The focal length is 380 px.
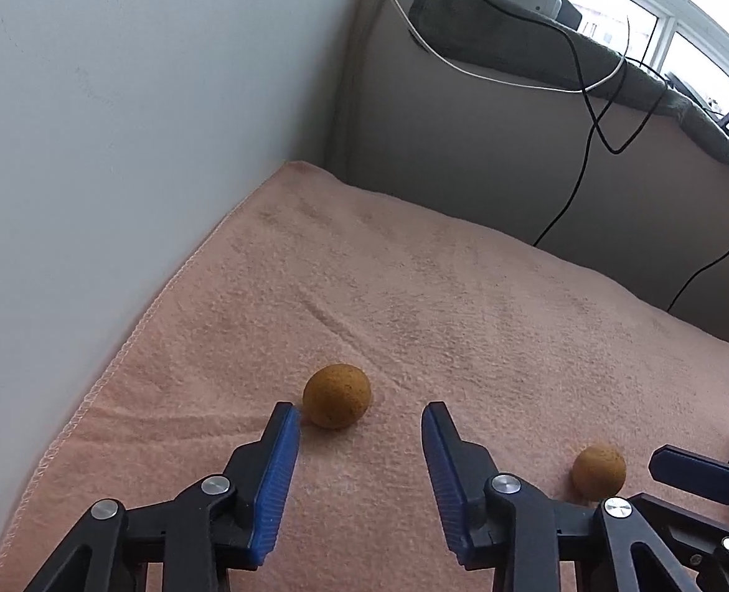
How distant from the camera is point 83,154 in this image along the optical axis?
0.289 ft

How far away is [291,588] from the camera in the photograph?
95 millimetres

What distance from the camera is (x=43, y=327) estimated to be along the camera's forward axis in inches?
3.53

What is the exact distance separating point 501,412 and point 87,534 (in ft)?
0.558

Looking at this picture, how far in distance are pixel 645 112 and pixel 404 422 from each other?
1.323 feet

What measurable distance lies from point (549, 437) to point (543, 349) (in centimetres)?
5.8

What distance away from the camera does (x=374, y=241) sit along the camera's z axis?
242mm

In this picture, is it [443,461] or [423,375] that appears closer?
[443,461]

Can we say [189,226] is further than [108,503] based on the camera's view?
Yes

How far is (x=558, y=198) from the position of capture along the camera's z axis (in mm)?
381

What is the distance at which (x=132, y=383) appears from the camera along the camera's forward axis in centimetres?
13.1

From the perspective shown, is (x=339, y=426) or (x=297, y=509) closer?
(x=297, y=509)

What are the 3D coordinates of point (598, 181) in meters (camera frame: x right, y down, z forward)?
(0.258, -0.130, 0.354)

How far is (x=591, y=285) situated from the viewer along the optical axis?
0.883 ft

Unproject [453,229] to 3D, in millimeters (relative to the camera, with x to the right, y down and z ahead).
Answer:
(65, -49, 275)

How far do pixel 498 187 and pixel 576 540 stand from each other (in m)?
0.390

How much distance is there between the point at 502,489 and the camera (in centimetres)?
7.3
